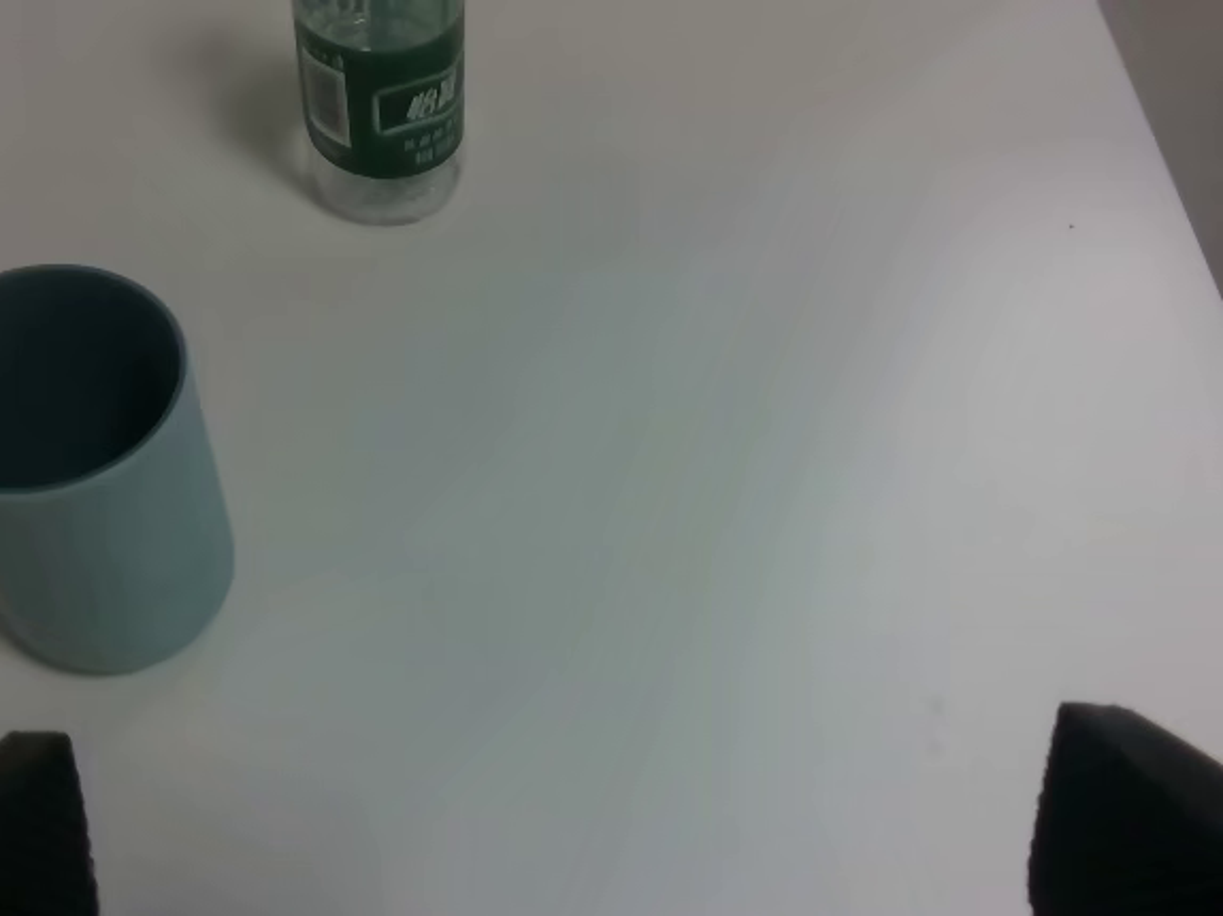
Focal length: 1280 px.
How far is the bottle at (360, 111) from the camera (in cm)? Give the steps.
Real size ~ 5.2 cm
Edge pixels: (305, 111), (463, 111)
Apparent size = 463 - 305 = 158 px
Distance = focal length * real size / apparent size = 1280 * 5.2 / 158 = 42.1 cm
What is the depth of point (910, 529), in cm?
38.8
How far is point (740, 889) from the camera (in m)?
0.321
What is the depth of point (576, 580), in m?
0.375
